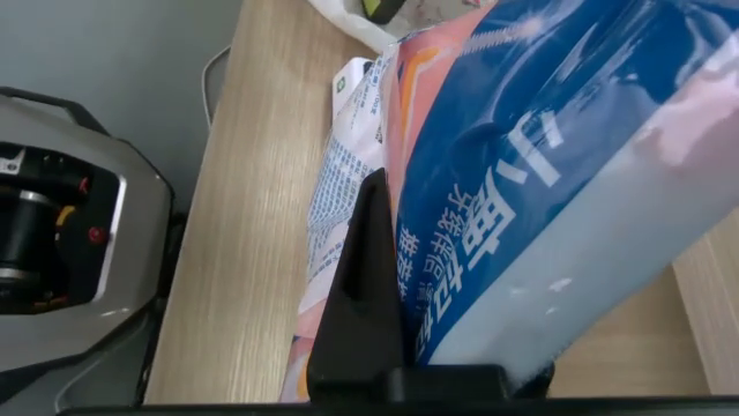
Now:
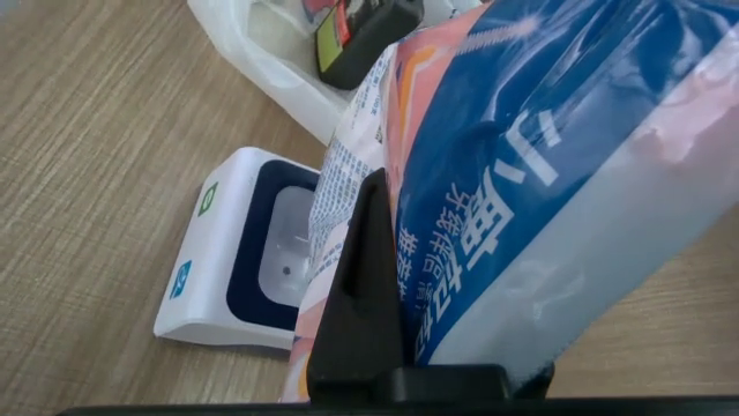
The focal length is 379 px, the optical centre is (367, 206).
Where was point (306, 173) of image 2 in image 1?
hidden
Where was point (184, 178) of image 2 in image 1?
[323, 83]
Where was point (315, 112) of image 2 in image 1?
[376, 41]
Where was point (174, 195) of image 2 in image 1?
[322, 91]
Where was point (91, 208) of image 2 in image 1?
[296, 98]
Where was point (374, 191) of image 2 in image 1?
on the gripper
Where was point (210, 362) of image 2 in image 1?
hidden
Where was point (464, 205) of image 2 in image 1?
on the gripper
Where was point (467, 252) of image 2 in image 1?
on the gripper
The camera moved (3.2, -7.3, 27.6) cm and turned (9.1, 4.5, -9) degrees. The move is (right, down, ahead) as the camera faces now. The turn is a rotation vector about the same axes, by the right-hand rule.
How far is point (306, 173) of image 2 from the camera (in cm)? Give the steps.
Same point in image 1: hidden, so can't triangulate
Depth ≈ 20.3 cm
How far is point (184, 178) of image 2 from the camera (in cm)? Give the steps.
Same point in image 1: (323, 83)
Lens distortion: small
With the camera's turn undone = (323, 83) rotated by (-9.1, -4.5, 9) degrees = (310, 138)
Parallax in x = 310 - 184 = 126 px
Pixels from centre = 310 - 367 = -57 px
Depth = (focal length * move right - pixels from centre * move ahead) / parallax = (379 * 3.2 - (-57) * 27.6) / 126 = (1212.8 - (-1573.2)) / 126 = 2786 / 126 = 22.1 cm
